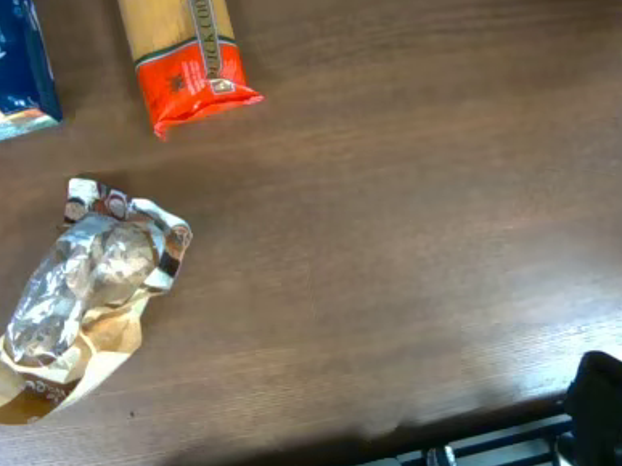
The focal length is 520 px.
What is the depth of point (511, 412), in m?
0.432
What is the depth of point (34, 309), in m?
0.369
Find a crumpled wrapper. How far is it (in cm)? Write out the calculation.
Location: (90, 290)
Opposite edges: (22, 423), (138, 198)
Size in pixels = sqrt((138 - 22)^2 + (423 - 198)^2) = 253 px
Physical size: about 18.1 cm
Distance = focal length * physical size / size in pixels = 520 * 18.1 / 253 = 37.2 cm
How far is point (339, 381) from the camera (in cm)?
42.2
